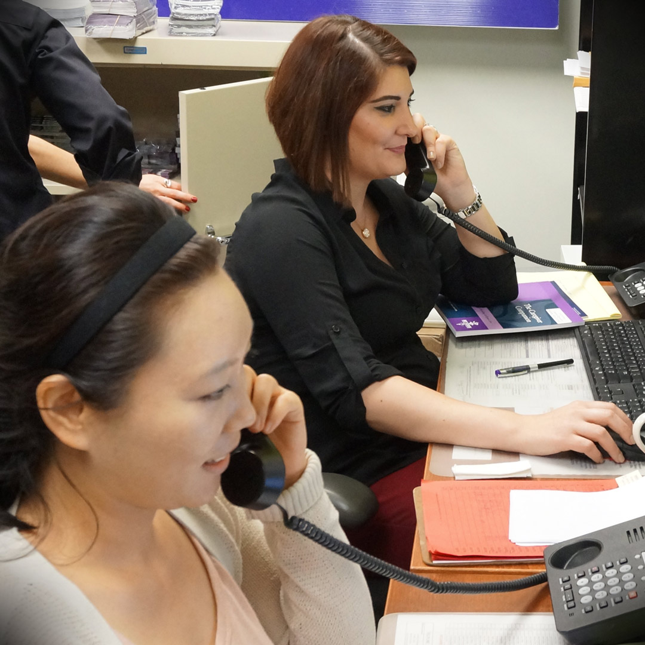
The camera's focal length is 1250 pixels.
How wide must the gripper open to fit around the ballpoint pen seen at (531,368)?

I'd estimate 0.01 meters.

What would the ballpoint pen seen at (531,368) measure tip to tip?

It measures roughly 0.12 meters.

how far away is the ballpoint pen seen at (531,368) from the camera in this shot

It's about 1.97 meters away.

